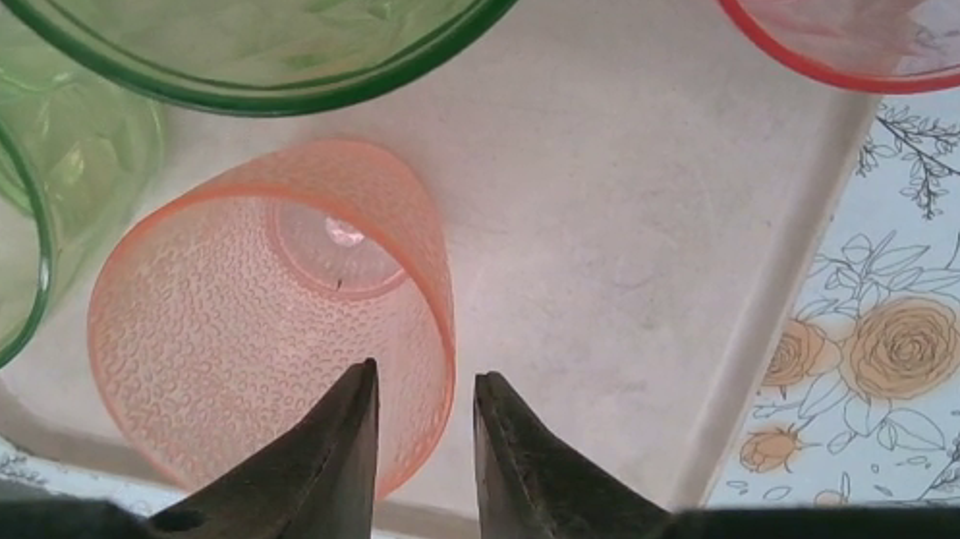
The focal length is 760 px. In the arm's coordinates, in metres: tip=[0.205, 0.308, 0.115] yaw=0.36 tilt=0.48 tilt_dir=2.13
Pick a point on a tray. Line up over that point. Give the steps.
Tray: at (634, 176)
Where the gripper would land: (428, 373)
Gap right in the picture ~ 0.053 m
Gap up in the picture ~ 0.018 m
Picture right, in the arm's axes = (cos(yaw), sin(yaw)) = (cos(0.36), sin(0.36)) = (0.936, 0.352)
Picture up, in the arm's axes = (-sin(yaw), cos(yaw)) = (-0.352, 0.936)
Move = gap right * picture right + gap up * picture up = 0.053 * (0.936, 0.352) + 0.018 * (-0.352, 0.936) = (0.043, 0.036) m
New position = tip + move = (0.205, 0.308) + (0.043, 0.036) = (0.248, 0.344) m
Length of the move = sqrt(0.043**2 + 0.036**2) = 0.056 m
Lined up before moving (within 0.02 m)? 0.056 >= 0.02, so no
